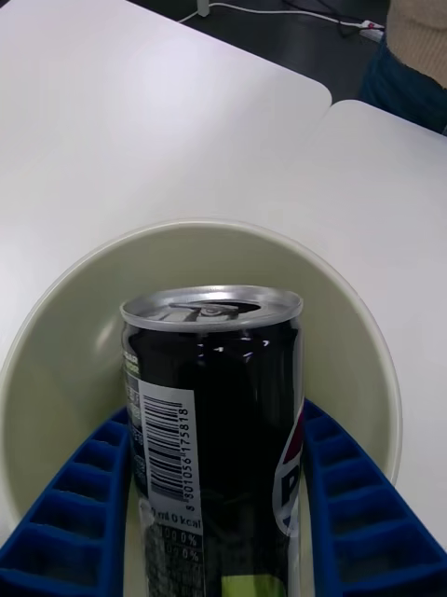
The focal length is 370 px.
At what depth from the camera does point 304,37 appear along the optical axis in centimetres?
180.2

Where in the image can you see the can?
(211, 411)

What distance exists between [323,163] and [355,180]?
5.0 cm

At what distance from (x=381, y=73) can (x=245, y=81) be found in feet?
0.670

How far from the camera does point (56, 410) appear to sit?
0.235m

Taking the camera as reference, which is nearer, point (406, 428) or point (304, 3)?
point (406, 428)

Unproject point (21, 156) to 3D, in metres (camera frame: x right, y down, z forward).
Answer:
(-0.295, -0.212, 0.535)

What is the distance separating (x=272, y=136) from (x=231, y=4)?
75.85 inches

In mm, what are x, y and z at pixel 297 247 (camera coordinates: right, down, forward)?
(44, -31, 214)

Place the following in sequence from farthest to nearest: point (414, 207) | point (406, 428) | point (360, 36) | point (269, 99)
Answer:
point (360, 36)
point (269, 99)
point (414, 207)
point (406, 428)

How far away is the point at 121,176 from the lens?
51.6cm

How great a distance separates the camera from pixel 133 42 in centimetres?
61.5

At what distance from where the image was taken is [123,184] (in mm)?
512

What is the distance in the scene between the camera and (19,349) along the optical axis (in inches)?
7.93

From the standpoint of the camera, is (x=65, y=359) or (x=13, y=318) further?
(x=13, y=318)

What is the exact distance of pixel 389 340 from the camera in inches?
16.54

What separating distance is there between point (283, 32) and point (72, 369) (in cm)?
214.3

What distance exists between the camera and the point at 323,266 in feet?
0.688
